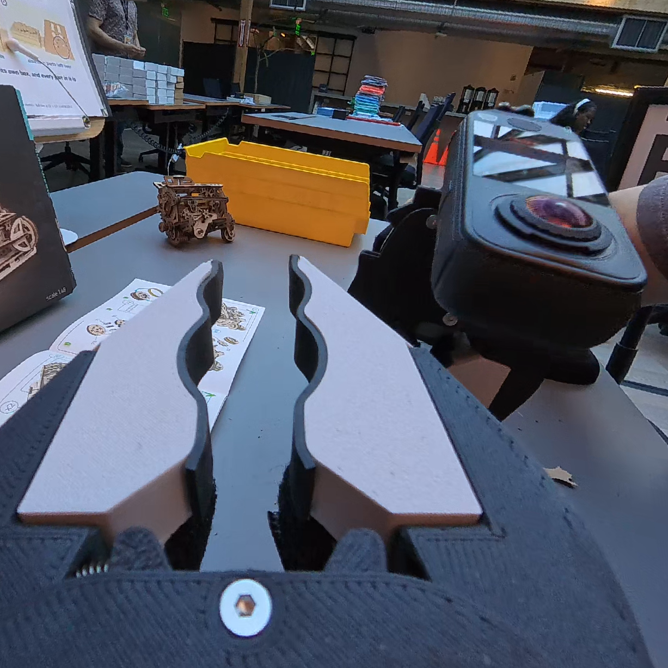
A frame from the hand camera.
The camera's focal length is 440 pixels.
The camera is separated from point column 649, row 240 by 407mm.
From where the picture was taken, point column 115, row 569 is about 56mm away.
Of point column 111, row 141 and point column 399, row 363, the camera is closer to point column 399, row 363.
